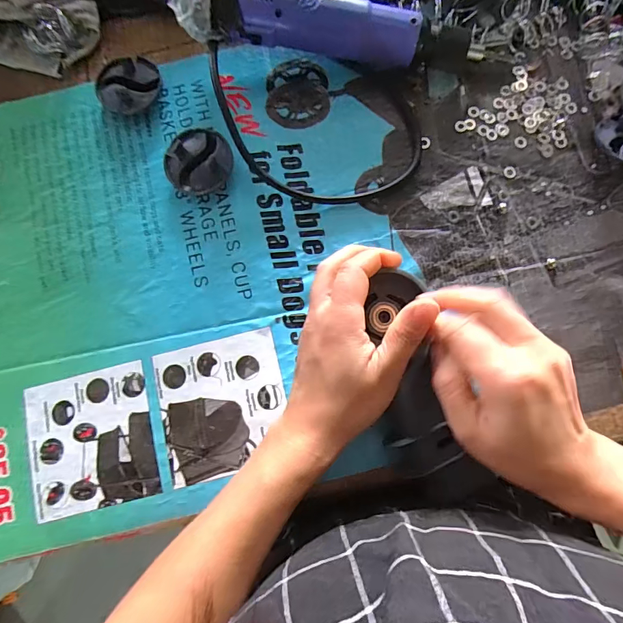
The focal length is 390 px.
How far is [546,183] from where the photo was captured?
1.088 ft

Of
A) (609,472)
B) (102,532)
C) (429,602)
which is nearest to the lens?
(429,602)

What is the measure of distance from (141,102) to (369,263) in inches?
10.15

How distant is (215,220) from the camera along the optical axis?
1.094 ft

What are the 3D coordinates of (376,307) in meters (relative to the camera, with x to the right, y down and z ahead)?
(0.045, -0.003, 0.275)

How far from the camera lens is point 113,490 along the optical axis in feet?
0.994

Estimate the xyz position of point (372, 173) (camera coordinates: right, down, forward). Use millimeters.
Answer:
(52, -118, 335)

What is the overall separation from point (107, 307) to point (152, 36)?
0.265 metres

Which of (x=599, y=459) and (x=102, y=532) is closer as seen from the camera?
(x=599, y=459)

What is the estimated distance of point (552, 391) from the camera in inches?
8.07

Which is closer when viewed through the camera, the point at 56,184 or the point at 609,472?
the point at 609,472

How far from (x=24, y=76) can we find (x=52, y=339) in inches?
10.18

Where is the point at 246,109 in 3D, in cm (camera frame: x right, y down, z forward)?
(-5.8, -18.0, 34.9)

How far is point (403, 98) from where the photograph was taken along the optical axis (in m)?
0.344

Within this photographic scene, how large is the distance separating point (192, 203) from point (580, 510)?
1.122 ft

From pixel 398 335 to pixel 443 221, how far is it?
0.145 metres

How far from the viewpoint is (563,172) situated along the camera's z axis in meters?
0.332

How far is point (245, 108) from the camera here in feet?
1.144

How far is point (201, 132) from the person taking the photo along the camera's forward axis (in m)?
0.334

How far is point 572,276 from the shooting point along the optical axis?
323mm

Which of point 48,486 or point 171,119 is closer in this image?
point 48,486

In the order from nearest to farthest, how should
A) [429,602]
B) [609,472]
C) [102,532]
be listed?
[429,602] → [609,472] → [102,532]

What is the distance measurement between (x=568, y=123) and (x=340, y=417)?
318 mm
